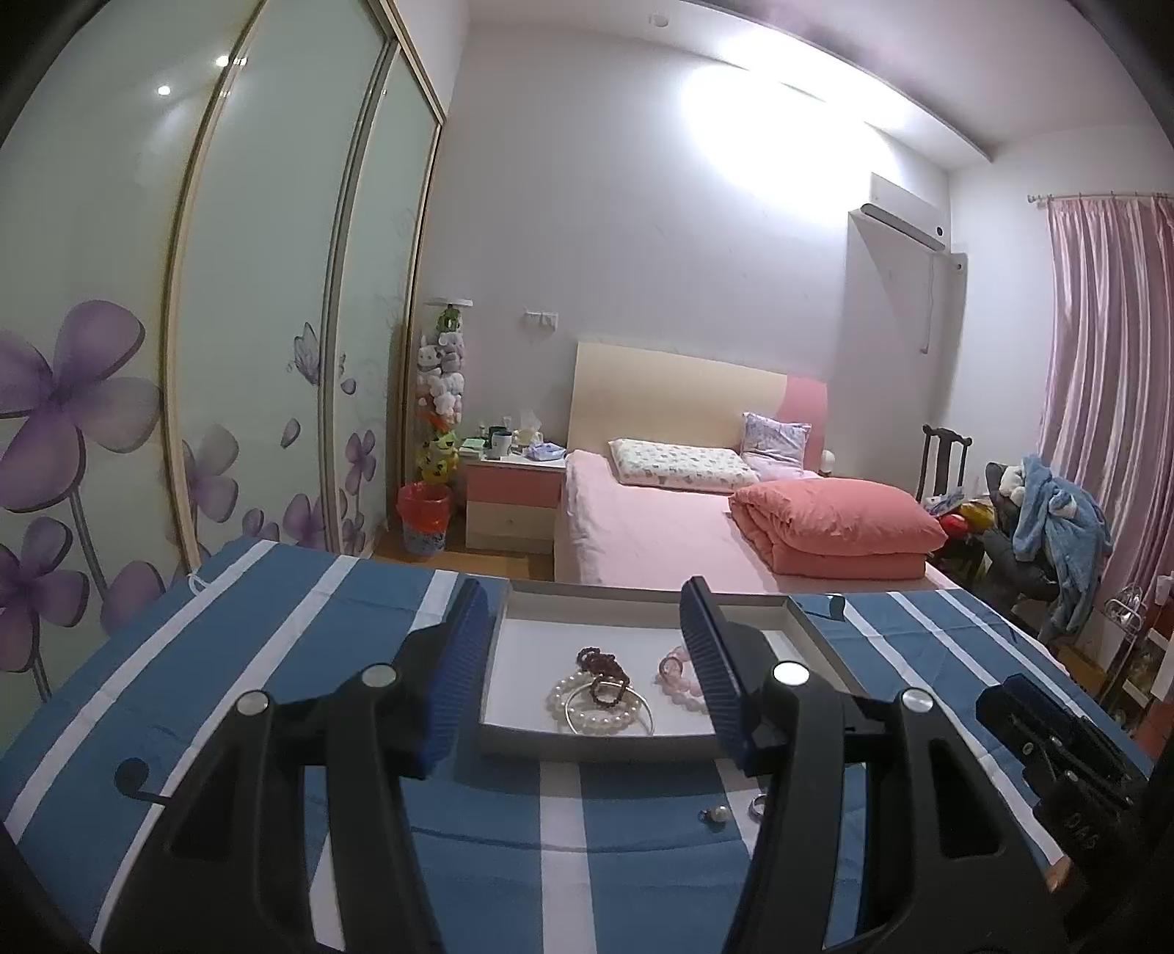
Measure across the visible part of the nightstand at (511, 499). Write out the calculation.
Real size ≈ 46.9 cm
Opposite edges: (508, 551), (514, 454)
Apparent size = √((514 − 508)² + (551 − 454)²) = 97 px
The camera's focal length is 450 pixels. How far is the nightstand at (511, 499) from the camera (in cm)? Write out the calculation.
Distance = focal length × real size / apparent size = 450 × 46.9 / 97 = 217.6 cm
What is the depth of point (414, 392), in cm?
213.4
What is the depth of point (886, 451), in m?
2.53
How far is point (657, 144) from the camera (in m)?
1.95
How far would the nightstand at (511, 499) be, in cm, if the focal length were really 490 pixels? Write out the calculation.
Distance = focal length × real size / apparent size = 490 × 46.9 / 97 = 236.9 cm
